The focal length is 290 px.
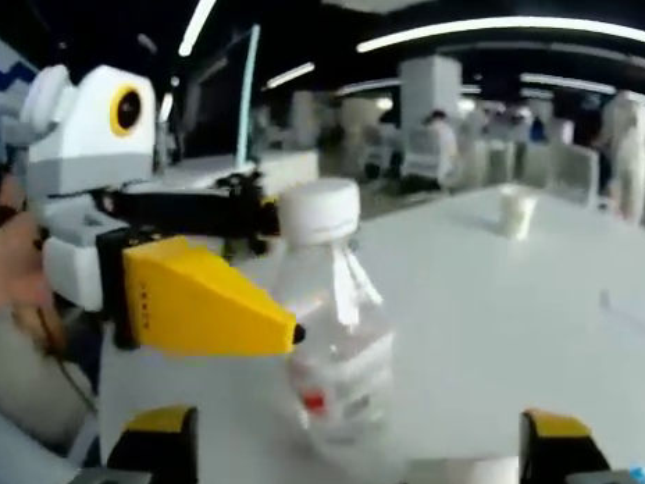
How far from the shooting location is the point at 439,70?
3.701 m

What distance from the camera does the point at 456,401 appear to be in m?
0.193

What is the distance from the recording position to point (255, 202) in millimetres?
182

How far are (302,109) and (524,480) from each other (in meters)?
5.207

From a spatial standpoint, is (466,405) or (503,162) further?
(503,162)

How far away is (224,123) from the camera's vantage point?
1.535 feet

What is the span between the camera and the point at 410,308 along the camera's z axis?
31.7 cm

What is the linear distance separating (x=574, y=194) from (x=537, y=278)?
195.4 centimetres

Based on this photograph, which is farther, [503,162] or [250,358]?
[503,162]

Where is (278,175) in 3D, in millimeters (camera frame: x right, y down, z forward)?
(-280, -423, 1841)

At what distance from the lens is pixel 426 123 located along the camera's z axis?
2.712 meters

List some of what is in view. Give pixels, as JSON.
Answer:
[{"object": "clear plastic bottle", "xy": [338, 327]}]

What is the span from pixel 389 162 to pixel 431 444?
3341mm

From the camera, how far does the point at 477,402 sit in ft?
0.613

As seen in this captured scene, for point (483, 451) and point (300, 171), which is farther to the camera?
point (300, 171)

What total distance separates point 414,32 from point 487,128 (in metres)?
1.933

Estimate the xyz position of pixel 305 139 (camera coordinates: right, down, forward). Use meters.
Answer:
(-0.318, -1.747, 4.837)

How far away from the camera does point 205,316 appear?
0.089m
